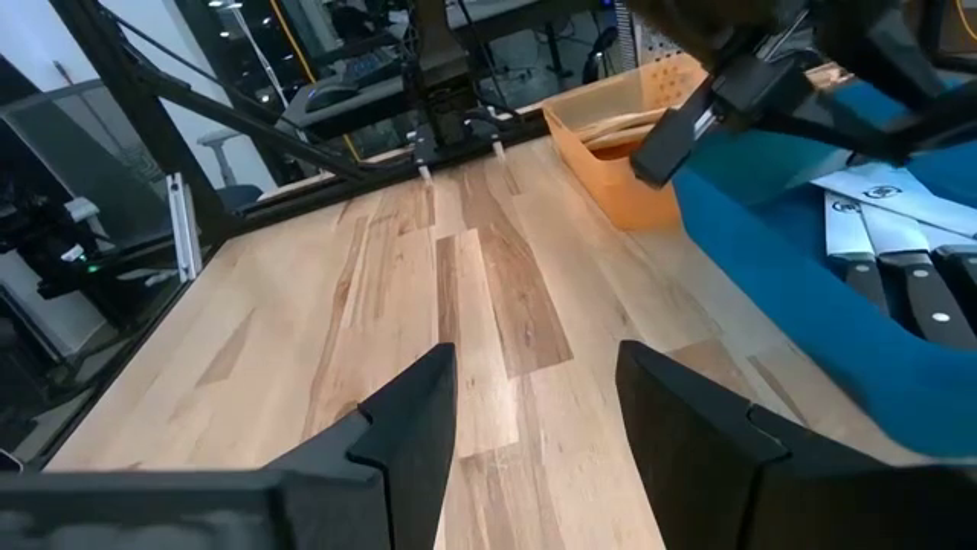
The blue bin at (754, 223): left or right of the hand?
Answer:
Right, judging by the image.
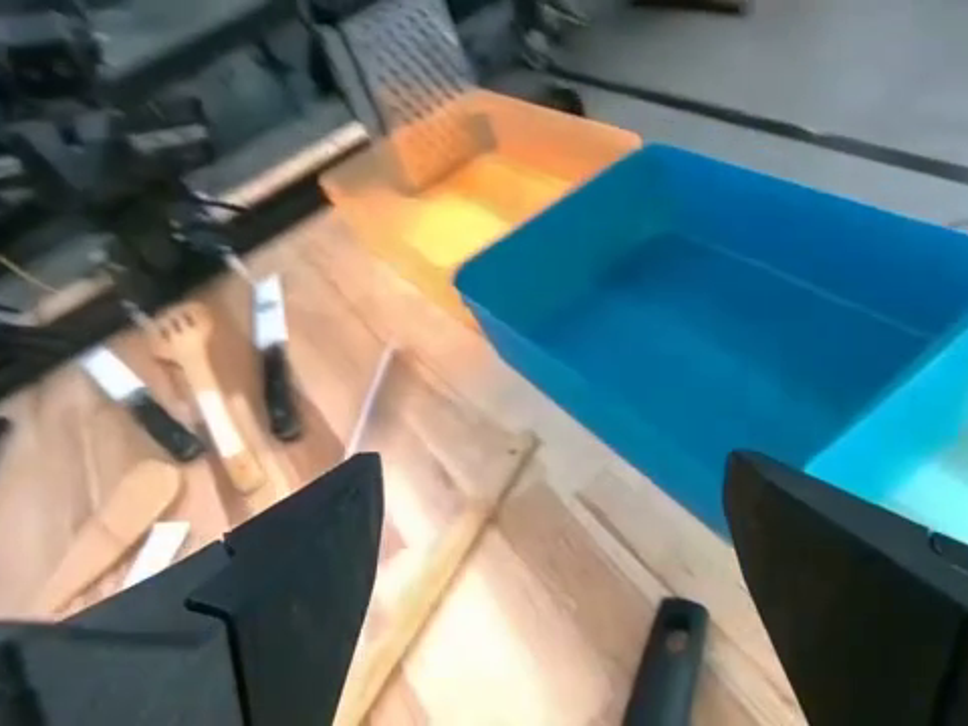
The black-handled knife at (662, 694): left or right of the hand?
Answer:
Right, judging by the image.
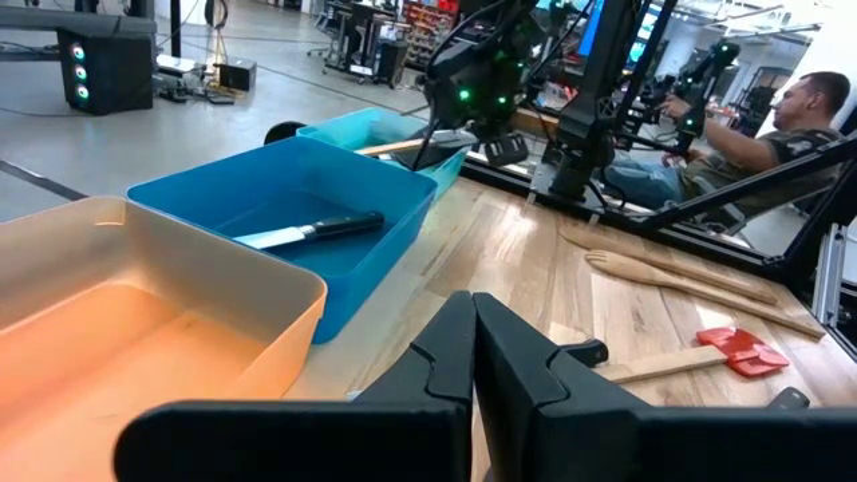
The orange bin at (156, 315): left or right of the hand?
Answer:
Left, judging by the image.
